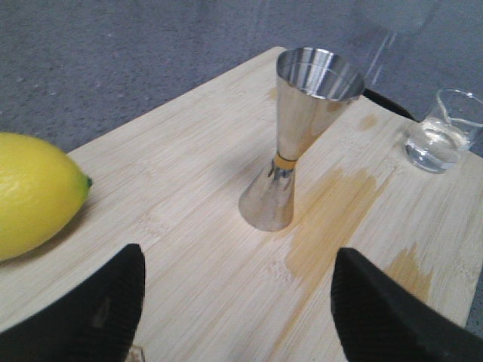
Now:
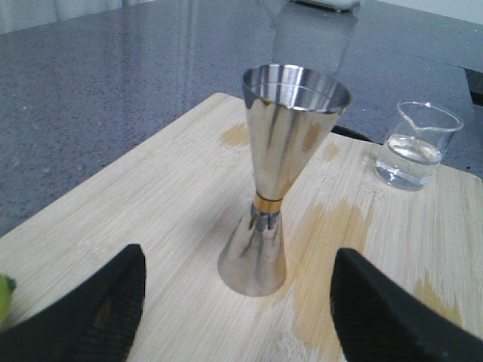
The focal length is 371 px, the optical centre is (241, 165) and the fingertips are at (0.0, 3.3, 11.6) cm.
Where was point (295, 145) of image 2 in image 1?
[310, 123]
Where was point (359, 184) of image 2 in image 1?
[384, 157]
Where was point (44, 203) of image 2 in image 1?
[115, 123]
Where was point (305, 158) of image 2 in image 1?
[318, 134]
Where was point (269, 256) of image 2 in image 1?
[279, 203]
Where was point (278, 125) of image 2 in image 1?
[297, 105]
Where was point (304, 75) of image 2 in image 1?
[333, 60]
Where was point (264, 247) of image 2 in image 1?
[276, 195]
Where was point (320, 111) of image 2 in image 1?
[334, 100]
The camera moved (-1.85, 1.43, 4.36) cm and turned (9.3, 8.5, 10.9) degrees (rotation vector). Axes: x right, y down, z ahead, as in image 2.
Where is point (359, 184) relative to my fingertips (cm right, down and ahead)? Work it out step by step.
In image 1: (384, 157)
Lens distortion: small
Without the rotation = (384, 157) rotated by (-9.3, -8.5, -10.9) degrees = (326, 195)
Parallax in x = 326 − 359 = -33 px
Pixels from centre = 326 − 241 = 85 px
Depth = (focal length × move right − pixels from centre × move ahead) ÷ parallax = (371 × (-1.85) − 85 × 4.36) ÷ (-33) = (-686.35 − 370.6) ÷ (-33) = -1056.95 ÷ (-33) = 32.0 cm
Right of the camera = (x − centre x) × depth ÷ focal length = (359 − 241) × 32.0 ÷ 371 = 10.2 cm
Down from the camera = (y − centre y) × depth ÷ focal length = (184 − 165) × 32.0 ÷ 371 = 1.6 cm
Offset = (right, down, depth) − fingertips = (10.2, 1.6, 32.0) − (0.0, 3.3, 11.6) = (10.2, -1.7, 20.4) cm
Would the fingertips close on that exact spot? no
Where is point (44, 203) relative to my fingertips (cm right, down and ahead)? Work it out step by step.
In image 1: (115, 123)
Lens distortion: small, but the point shifts too little to triangulate reliably
Depth by eye ≈ 26.4 cm
Right of the camera ≈ -13.9 cm
Down from the camera ≈ 2.6 cm
Offset = (right, down, depth) − fingertips = (-13.9, 2.6, 26.4) − (0.0, 3.3, 11.6) = (-13.9, -0.7, 14.8) cm
Would the fingertips close on that exact spot? no
